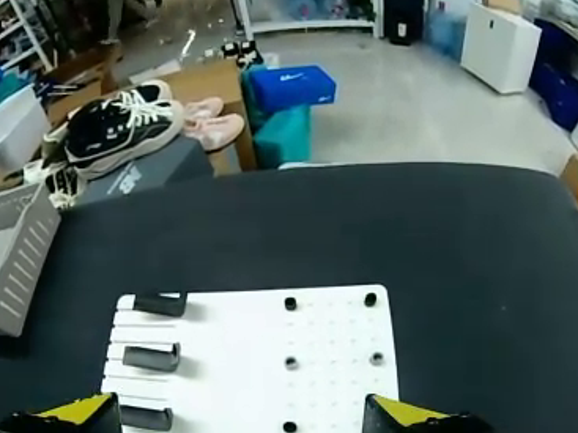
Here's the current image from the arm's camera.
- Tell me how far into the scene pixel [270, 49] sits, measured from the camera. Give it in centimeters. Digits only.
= 260.4
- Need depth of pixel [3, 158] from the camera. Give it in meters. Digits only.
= 1.197
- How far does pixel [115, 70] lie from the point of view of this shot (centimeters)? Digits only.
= 281.5
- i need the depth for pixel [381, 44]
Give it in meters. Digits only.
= 2.583
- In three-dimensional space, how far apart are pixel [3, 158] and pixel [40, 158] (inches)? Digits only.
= 8.1
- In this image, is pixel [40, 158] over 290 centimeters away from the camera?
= No
